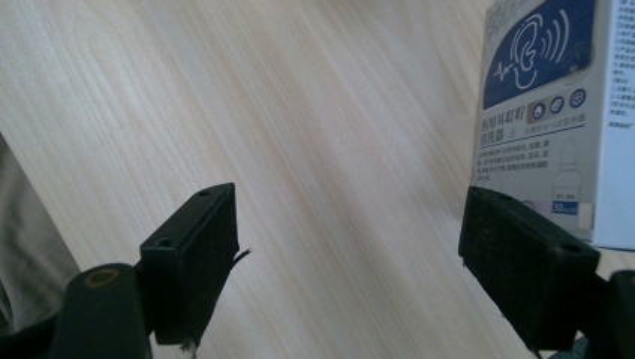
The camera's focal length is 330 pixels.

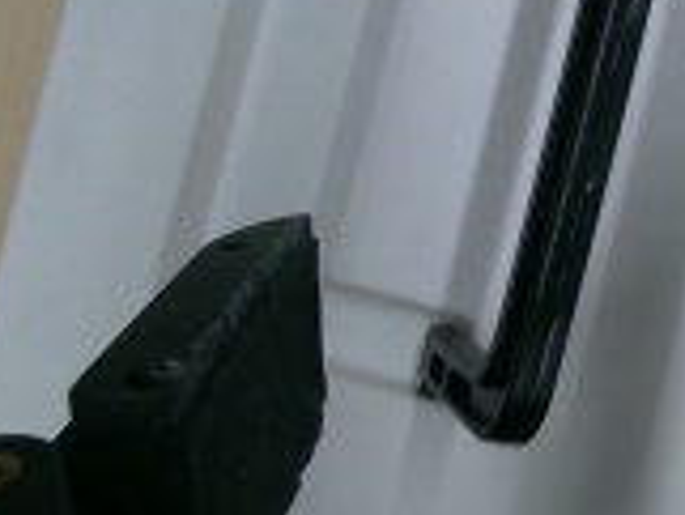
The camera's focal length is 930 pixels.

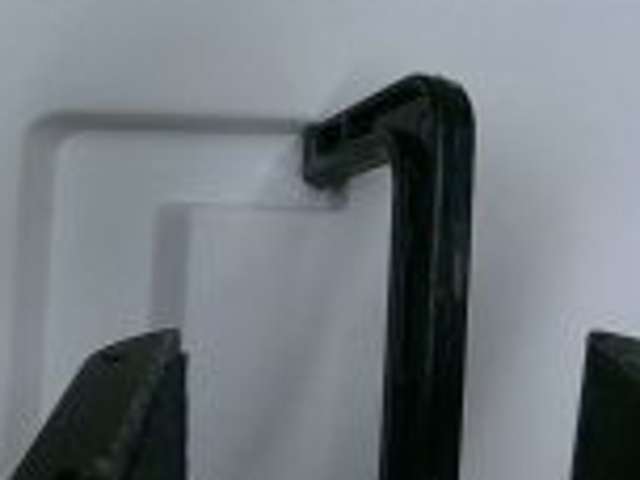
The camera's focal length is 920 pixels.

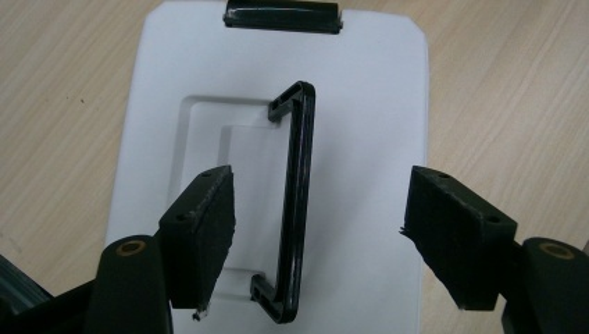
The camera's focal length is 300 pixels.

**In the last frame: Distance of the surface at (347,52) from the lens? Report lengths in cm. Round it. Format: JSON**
{"result_cm": 18}

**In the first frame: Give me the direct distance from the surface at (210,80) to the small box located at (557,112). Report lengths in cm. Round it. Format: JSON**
{"result_cm": 18}

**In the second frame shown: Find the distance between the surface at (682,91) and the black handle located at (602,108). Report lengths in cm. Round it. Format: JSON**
{"result_cm": 4}

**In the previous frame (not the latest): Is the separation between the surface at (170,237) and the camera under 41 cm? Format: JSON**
{"result": true}

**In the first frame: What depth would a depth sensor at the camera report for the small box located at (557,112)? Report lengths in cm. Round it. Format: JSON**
{"result_cm": 14}

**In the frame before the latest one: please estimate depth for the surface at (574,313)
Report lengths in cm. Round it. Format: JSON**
{"result_cm": 16}

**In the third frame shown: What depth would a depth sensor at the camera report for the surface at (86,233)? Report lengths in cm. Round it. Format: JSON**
{"result_cm": 17}

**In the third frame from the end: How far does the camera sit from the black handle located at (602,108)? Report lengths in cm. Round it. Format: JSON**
{"result_cm": 12}

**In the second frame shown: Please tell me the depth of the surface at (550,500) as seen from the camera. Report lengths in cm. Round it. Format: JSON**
{"result_cm": 16}

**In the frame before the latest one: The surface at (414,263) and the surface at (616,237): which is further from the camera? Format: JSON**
{"result": "surface at (616,237)"}

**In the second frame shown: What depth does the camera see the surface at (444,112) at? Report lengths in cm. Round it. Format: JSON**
{"result_cm": 17}

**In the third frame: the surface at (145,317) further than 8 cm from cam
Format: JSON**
{"result": true}

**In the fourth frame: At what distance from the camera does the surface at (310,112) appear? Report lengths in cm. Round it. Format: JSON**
{"result_cm": 13}

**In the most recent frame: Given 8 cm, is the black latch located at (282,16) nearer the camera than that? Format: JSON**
{"result": false}

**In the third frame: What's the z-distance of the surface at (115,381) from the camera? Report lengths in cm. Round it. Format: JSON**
{"result_cm": 9}

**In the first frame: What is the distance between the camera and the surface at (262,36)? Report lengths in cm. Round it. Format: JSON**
{"result_cm": 20}

